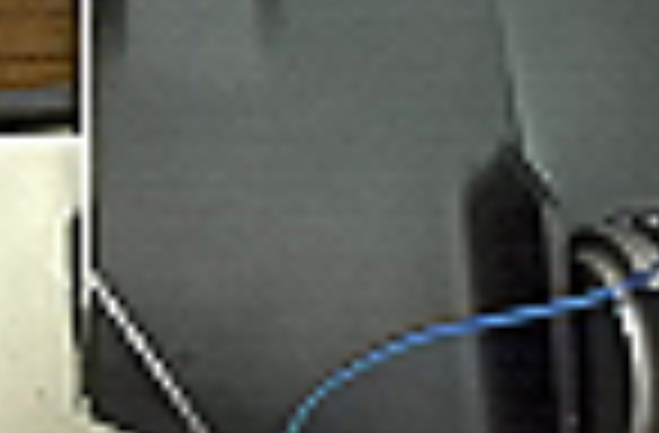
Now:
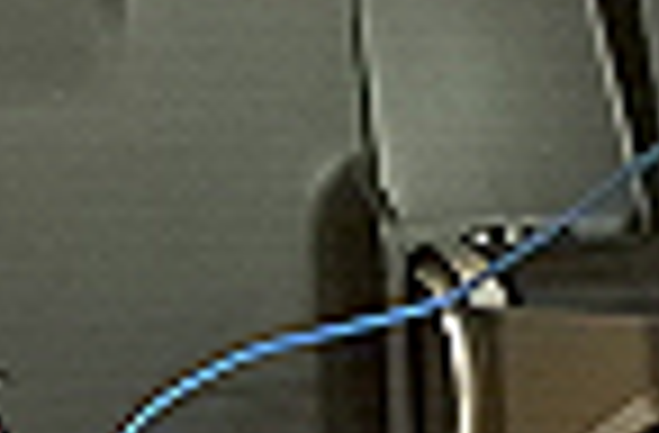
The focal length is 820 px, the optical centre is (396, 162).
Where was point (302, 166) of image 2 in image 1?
[455, 153]
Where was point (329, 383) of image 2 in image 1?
[490, 363]
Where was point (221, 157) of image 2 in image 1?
[378, 145]
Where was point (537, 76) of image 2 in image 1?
out of view
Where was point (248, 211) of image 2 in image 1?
[406, 197]
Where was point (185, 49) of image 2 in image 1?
[341, 41]
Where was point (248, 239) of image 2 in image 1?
[407, 223]
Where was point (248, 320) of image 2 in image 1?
[410, 301]
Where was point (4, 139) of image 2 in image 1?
[179, 130]
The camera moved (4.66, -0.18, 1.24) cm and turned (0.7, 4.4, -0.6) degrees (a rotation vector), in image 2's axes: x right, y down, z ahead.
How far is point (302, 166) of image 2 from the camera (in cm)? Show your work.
Same point in image 1: (455, 153)
Lens distortion: small
With the camera's turn undone = (455, 153) rotated by (-0.7, -4.4, 0.6) degrees = (392, 163)
Shift in x = 392 − 302 = 90 px
Pixels from centre = 392 − 396 = -4 px
Depth = (focal length × move right − pixels from centre × move ahead) ÷ shift = (820 × 4.66 − (-4) × 1.24) ÷ 90 = (3821.2 − (-4.96)) ÷ 90 = 3826.16 ÷ 90 = 42.5 cm
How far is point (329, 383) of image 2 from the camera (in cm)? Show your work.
Same point in image 1: (490, 363)
Lens distortion: small
With the camera's turn undone = (490, 363) rotated by (-0.7, -4.4, 0.6) degrees = (425, 373)
Shift in x = 425 − 329 = 96 px
Pixels from centre = 425 − 396 = 29 px
Depth = (focal length × move right − pixels from centre × move ahead) ÷ shift = (820 × 4.66 − 29 × 1.24) ÷ 96 = (3821.2 − 35.96) ÷ 96 = 3785.24 ÷ 96 = 39.4 cm
